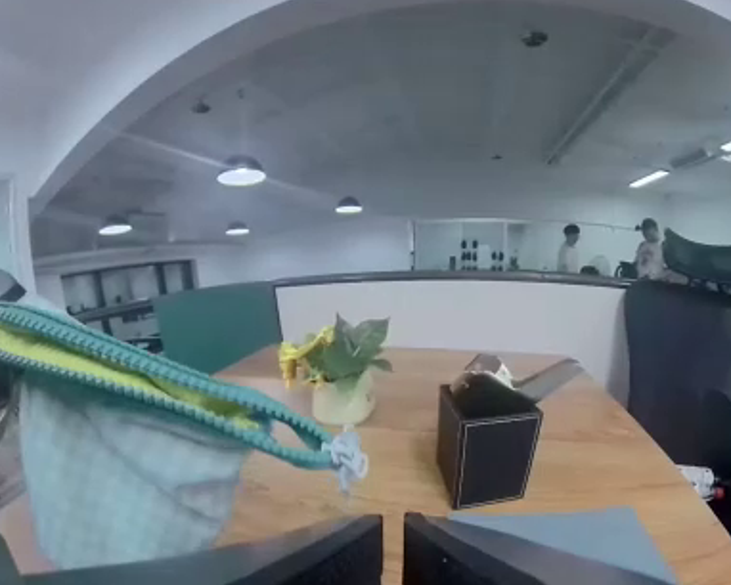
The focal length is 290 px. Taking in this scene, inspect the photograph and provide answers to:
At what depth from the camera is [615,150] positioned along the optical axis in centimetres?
346.1

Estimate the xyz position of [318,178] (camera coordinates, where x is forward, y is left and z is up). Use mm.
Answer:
(5380, 857, 2091)

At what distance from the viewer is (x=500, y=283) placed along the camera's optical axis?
780mm

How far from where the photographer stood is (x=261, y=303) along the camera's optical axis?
104.1 cm

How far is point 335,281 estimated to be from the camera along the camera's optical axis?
3.087ft

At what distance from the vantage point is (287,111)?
3.58 meters

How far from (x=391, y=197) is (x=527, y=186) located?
2434 millimetres

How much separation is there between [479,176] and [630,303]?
5012mm

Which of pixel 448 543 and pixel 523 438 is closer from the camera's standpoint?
pixel 448 543

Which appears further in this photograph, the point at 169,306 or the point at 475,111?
the point at 475,111

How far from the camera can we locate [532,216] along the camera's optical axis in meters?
4.77

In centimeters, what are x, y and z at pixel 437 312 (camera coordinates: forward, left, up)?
(84.6, -21.2, -5.5)

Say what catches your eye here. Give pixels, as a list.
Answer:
- pouch (127, 457)

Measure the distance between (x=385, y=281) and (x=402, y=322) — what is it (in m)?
0.13

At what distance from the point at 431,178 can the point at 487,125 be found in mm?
1477

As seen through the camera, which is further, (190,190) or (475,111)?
(190,190)

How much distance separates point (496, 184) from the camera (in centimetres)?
491.9

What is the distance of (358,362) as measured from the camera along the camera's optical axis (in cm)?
44.4
